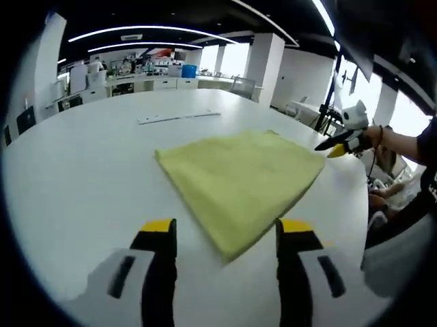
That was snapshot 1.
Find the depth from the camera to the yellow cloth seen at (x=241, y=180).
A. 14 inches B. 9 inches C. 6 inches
B. 9 inches
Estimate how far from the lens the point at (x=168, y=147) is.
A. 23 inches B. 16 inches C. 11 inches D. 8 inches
C. 11 inches
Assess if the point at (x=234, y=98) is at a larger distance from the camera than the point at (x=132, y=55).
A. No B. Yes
A. No
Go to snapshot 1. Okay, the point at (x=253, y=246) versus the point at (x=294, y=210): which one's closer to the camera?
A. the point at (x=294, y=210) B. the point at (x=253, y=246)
B. the point at (x=253, y=246)
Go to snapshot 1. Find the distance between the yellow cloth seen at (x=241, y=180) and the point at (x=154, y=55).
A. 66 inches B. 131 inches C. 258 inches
C. 258 inches
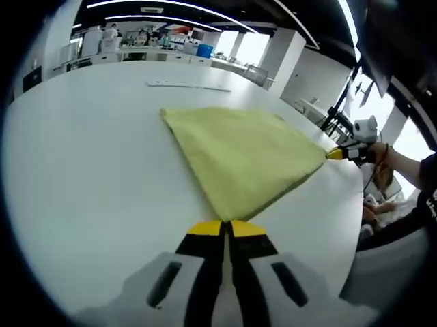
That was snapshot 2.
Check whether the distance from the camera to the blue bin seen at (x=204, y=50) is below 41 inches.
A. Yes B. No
B. No
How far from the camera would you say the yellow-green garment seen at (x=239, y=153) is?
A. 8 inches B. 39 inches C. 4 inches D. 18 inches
A. 8 inches
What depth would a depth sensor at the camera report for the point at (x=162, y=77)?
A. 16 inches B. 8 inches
A. 16 inches
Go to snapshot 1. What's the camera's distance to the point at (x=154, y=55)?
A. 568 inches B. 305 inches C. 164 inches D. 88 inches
C. 164 inches
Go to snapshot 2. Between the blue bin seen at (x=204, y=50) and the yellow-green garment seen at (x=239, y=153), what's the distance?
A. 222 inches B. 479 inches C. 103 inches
C. 103 inches
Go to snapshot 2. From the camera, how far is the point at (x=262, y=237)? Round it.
3 inches
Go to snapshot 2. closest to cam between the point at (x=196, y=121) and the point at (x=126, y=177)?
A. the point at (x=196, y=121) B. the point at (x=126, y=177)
B. the point at (x=126, y=177)
